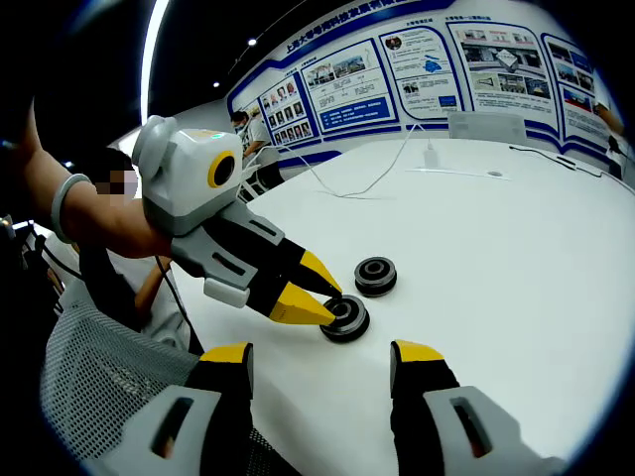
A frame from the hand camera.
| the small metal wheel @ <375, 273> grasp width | 0.04m |
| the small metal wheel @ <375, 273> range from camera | 0.20m |
